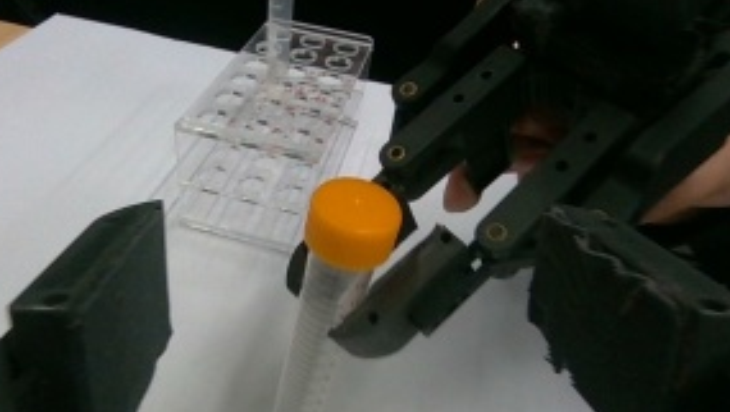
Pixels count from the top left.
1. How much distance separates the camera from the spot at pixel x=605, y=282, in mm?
That's 80 mm.
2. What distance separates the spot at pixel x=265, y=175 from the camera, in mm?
Somewhere near 317 mm.
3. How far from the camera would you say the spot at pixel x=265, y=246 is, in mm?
Somewhere near 325 mm.
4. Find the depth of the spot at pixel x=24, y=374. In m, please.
About 0.064 m from the camera.
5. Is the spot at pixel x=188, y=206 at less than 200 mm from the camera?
No.
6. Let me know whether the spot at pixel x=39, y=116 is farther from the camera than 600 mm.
No.
